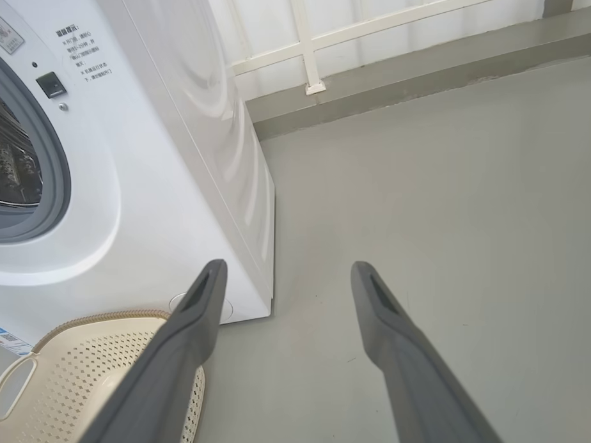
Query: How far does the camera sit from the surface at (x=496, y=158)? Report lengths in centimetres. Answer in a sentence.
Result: Seen from the camera, the surface at (x=496, y=158) lies at a depth of 69.6 centimetres.
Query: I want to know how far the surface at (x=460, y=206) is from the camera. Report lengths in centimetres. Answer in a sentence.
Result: The range from the camera to the surface at (x=460, y=206) is 62.3 centimetres.
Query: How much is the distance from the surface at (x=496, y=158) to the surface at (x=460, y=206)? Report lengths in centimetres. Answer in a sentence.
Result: The estimated distance from the surface at (x=460, y=206) to the surface at (x=496, y=158) is 17.5 centimetres.
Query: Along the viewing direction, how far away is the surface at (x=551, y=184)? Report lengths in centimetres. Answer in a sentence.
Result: Looking through the camera, the surface at (x=551, y=184) is about 59.9 centimetres away.
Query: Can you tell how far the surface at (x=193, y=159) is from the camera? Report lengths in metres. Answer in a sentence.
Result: The surface at (x=193, y=159) lies at roughly 0.363 metres from the camera.
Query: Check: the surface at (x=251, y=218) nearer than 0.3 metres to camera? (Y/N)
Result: N.
